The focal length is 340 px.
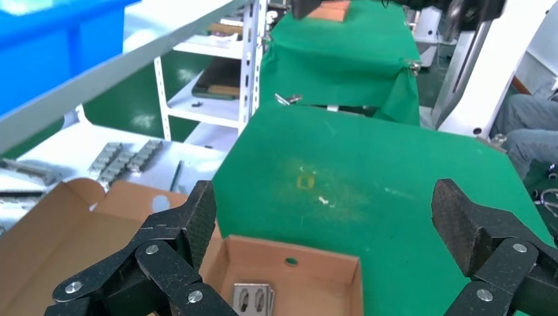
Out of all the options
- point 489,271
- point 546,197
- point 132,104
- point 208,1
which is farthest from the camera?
point 132,104

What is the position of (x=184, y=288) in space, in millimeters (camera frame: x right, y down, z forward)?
(-25, 35, 91)

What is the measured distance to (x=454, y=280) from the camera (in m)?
0.472

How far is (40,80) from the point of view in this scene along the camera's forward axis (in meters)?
0.242

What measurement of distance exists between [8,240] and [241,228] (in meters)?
0.272

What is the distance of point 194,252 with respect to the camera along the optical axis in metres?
0.127

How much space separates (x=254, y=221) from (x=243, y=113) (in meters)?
0.340

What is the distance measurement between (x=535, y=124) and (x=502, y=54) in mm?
441

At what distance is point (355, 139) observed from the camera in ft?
2.454

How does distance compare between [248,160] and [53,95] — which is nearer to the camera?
[53,95]

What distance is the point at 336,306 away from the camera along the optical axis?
1.401ft

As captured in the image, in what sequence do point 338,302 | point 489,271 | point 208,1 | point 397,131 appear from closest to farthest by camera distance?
point 489,271 → point 338,302 → point 208,1 → point 397,131

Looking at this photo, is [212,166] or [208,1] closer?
[208,1]

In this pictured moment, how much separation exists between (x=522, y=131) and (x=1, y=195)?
1761 mm

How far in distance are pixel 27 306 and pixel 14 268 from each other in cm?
4.2

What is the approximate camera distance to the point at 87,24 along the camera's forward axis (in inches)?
10.44

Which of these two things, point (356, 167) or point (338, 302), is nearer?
point (338, 302)

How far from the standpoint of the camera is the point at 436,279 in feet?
1.548

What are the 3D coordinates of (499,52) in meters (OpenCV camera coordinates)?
(1.034, -0.496, 1.551)

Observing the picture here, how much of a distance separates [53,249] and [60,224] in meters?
0.030

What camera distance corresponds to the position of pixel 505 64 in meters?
1.560

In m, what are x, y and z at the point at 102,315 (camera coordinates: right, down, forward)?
(-0.049, 0.044, 0.097)

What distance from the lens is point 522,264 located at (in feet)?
0.301
